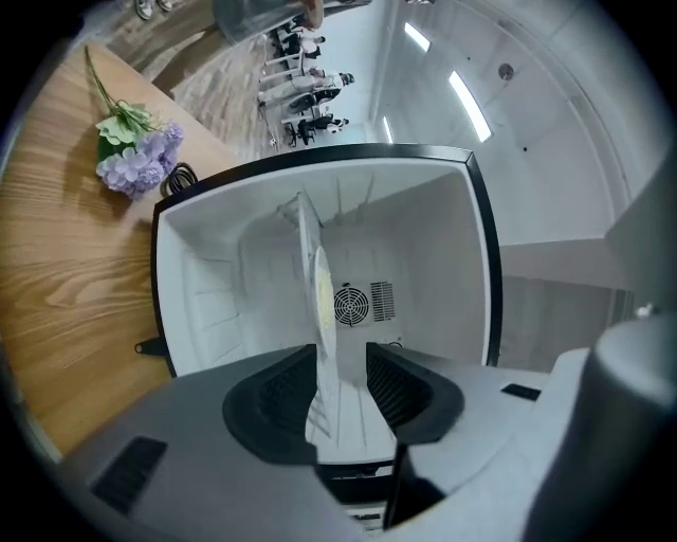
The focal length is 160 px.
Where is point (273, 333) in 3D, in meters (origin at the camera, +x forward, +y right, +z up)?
(0.332, -0.152, -0.148)

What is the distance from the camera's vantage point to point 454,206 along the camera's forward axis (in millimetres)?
161

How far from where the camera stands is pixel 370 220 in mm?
301

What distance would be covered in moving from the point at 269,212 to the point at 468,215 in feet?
0.852

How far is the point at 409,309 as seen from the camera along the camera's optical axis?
32.8 centimetres

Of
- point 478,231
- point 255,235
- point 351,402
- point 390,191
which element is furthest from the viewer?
point 255,235

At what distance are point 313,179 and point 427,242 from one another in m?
0.192

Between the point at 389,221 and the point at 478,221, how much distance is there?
7.41 inches

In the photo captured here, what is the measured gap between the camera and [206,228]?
209 millimetres

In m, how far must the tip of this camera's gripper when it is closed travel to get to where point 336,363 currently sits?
0.264

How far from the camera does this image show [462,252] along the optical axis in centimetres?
16.3

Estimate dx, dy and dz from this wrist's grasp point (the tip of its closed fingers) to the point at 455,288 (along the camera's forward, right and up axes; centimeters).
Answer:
(7.3, 14.3, 2.7)

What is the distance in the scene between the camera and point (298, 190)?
0.175 meters

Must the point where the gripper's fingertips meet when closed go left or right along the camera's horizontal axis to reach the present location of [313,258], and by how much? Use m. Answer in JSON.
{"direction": "left", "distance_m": 0.041}

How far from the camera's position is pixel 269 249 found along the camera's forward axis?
0.334m

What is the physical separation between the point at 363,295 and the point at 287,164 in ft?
0.886

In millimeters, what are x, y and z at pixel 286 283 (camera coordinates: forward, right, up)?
(335, -118, -31)

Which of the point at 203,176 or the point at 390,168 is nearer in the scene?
the point at 390,168

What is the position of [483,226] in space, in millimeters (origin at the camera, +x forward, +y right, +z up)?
(136, 156, 47)

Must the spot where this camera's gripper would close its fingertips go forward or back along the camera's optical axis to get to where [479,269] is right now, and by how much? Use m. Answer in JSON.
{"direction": "forward", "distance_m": 0.031}

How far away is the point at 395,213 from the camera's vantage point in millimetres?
269

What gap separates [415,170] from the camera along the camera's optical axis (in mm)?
151

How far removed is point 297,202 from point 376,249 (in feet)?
0.645

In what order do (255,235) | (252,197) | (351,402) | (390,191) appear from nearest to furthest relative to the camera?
(252,197) < (390,191) < (351,402) < (255,235)

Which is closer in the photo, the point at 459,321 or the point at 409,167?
the point at 409,167

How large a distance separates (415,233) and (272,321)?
34.5 centimetres

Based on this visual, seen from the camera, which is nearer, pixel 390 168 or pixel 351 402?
pixel 390 168
